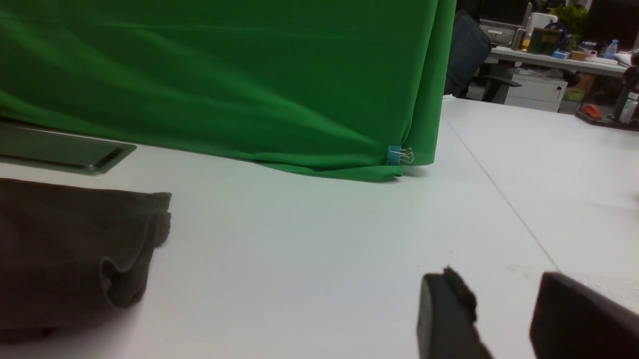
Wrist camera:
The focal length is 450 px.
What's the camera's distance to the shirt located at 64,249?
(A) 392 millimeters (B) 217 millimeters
(A) 392 millimeters
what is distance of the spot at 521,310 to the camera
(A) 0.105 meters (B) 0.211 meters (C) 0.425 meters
(C) 0.425 meters
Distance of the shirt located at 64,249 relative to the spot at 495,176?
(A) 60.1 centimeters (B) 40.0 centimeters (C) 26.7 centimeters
(A) 60.1 centimeters
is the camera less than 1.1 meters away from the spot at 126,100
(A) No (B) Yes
(B) Yes
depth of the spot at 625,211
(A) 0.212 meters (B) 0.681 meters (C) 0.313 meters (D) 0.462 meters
(B) 0.681 meters
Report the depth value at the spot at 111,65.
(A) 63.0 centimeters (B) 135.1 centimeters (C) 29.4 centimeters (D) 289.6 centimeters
(A) 63.0 centimeters
